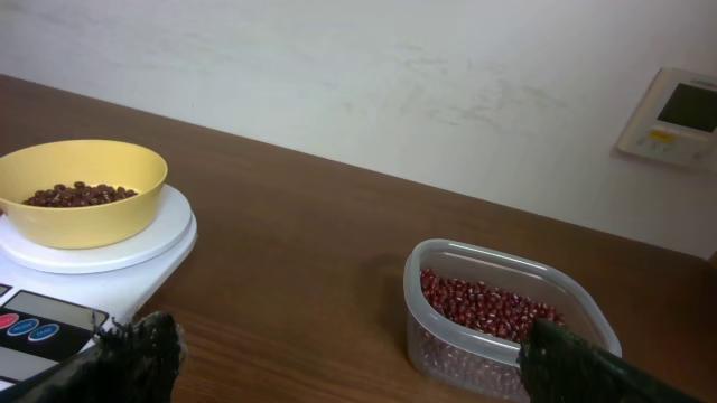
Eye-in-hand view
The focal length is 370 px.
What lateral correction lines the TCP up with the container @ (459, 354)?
Right 7.5 centimetres
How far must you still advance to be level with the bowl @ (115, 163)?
25.4 centimetres
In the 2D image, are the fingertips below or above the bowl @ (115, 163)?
Below
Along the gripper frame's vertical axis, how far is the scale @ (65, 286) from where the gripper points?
Down 9.6 centimetres
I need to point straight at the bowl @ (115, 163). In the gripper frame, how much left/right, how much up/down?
Left 23.0 centimetres / down 4.0 centimetres
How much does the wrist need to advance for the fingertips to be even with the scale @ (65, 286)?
14.2 centimetres
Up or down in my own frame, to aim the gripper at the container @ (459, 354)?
Down
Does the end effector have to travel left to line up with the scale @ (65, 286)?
Yes
